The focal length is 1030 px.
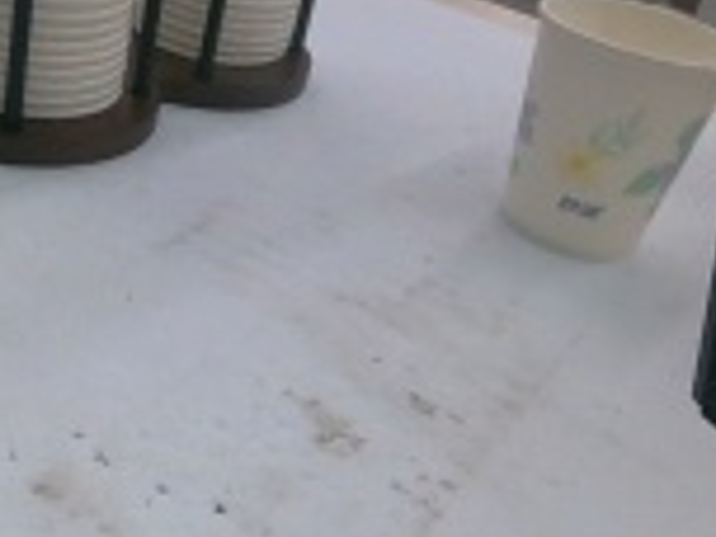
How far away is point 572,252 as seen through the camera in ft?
1.289

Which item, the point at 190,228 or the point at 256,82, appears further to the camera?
the point at 256,82

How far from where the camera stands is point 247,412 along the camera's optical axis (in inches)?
10.45

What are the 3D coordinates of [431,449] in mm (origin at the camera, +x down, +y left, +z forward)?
(47, -18, 271)

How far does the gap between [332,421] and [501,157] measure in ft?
0.720

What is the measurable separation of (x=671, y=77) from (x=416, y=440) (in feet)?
0.508

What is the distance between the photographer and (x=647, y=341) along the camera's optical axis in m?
0.348

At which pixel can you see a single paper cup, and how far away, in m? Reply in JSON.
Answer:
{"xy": [614, 124], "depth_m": 0.358}

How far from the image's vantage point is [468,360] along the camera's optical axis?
1.024 feet

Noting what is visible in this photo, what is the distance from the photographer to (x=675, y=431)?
1.009ft

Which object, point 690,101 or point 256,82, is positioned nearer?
point 690,101

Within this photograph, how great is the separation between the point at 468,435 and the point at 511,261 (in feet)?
0.357

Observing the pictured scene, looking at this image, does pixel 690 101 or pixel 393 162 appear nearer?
pixel 690 101

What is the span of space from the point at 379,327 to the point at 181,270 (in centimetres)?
6.3

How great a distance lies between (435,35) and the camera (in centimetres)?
60.0

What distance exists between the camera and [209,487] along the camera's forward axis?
0.239m

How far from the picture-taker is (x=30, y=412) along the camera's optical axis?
244mm

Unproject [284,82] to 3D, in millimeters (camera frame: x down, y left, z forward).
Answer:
(-81, 33, 444)
